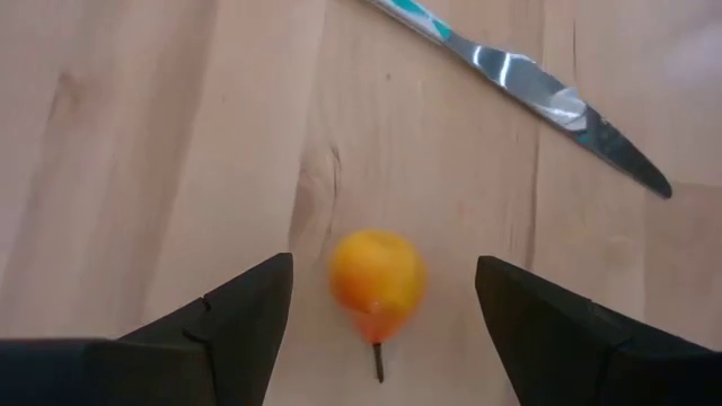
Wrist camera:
farthest of the spot at pixel <446, 78> and the spot at pixel <85, 321>: The spot at pixel <446, 78>.
distance from camera to the spot at pixel <584, 184>: 0.146 meters.
distant one of the spot at pixel <605, 365>, the spot at pixel <59, 62>: The spot at pixel <59, 62>.
the spot at pixel <148, 188> camera depth: 0.132 meters.
lens-to-spot at pixel <668, 148> distance: 0.152 meters.
